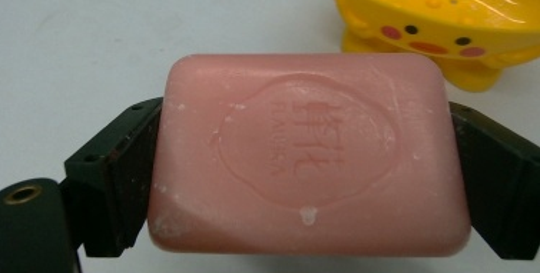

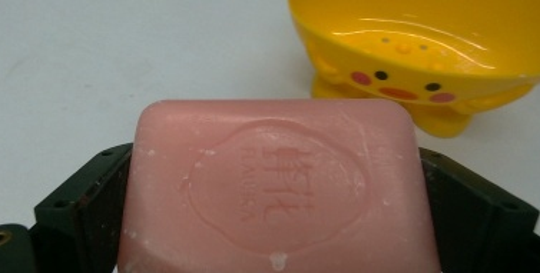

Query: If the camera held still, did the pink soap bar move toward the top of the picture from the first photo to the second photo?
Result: no
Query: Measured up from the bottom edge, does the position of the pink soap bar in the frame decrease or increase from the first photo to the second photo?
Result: decrease
